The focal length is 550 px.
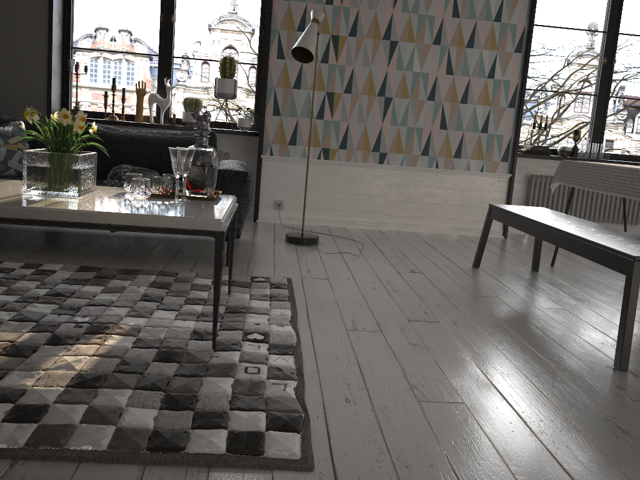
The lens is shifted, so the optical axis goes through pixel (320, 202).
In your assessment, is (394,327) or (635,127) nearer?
(394,327)

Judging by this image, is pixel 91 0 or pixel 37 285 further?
pixel 91 0

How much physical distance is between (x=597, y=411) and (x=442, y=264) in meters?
2.03

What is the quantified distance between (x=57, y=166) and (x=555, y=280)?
3.05m

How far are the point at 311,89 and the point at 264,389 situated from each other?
11.4 feet

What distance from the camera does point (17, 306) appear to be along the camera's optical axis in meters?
2.38

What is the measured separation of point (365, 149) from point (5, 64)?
313 centimetres

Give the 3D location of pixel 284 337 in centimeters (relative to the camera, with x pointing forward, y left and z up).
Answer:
(220, 14, -54)

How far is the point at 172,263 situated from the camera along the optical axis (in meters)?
3.30

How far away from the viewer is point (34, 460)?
135 centimetres

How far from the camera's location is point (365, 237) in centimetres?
460

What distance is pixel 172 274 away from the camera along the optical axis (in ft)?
9.84

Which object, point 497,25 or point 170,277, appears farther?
point 497,25

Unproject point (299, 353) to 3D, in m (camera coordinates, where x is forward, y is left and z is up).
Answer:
(2.08, 0.08, -0.57)

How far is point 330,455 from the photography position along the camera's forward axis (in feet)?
4.92

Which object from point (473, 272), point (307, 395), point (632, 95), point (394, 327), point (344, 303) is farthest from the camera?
point (632, 95)

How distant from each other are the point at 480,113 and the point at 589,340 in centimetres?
287

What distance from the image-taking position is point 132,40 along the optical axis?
34028 mm

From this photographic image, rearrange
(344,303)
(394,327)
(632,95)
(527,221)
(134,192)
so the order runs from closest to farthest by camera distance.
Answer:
(134,192), (394,327), (344,303), (527,221), (632,95)

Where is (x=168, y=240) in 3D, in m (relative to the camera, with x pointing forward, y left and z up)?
(3.88, 1.06, -0.27)

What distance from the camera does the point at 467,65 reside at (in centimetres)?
493

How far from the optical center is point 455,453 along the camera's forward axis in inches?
60.2

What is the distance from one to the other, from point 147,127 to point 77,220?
299 cm
